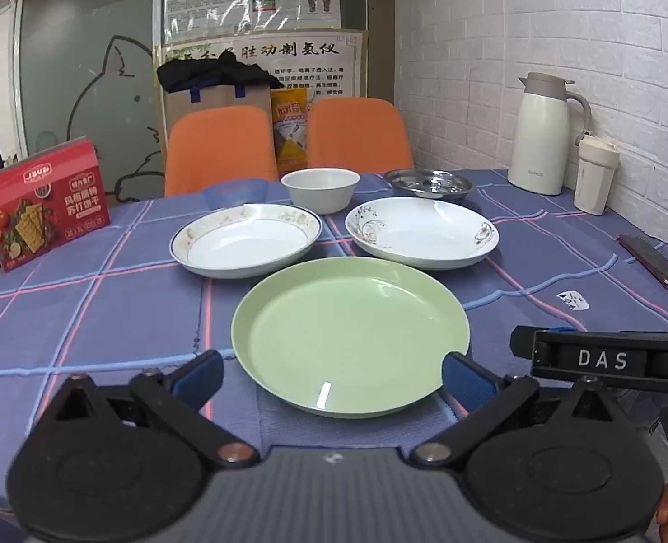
<question>What is the depth value of the cat drawing? Round it.</question>
<answer>111 cm</answer>
<question>Can you tell how far pixel 381,154 is from the camera? Round it.</question>
<answer>109 cm</answer>
<question>From where the camera stands, is pixel 307,356 or pixel 366,515 closer?</question>
<answer>pixel 366,515</answer>
